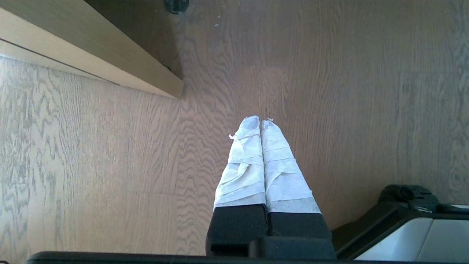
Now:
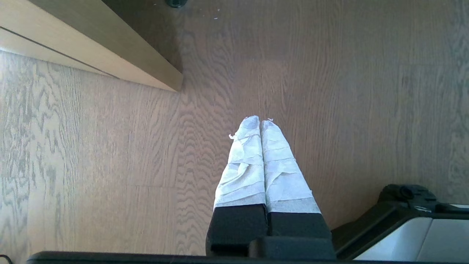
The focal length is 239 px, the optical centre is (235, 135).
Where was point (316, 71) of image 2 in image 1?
[316, 78]
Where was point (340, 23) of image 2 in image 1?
[341, 30]
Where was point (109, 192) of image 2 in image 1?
[109, 198]
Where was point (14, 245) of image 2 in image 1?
[14, 251]
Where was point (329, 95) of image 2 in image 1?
[330, 103]
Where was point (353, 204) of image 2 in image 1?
[353, 211]
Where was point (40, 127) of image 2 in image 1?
[40, 133]
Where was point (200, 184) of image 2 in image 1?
[201, 190]
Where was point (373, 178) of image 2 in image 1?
[374, 185]
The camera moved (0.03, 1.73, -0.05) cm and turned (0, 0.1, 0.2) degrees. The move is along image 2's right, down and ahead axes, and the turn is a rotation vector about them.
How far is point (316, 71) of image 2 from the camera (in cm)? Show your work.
Match in image 1: (316, 78)
Lens distortion: small
Without the rotation = (316, 78) rotated by (0, -0.1, -0.2) degrees = (315, 78)
Shift in y = 78 - 71 = 7 px, too small to triangulate
Depth ≈ 59.2 cm
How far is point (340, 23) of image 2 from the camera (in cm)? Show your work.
Match in image 1: (341, 30)
Lens distortion: small
Without the rotation = (341, 30) rotated by (0, -0.1, -0.2) degrees = (340, 30)
Shift in y = 30 - 23 = 7 px, too small to triangulate
Depth ≈ 59.1 cm
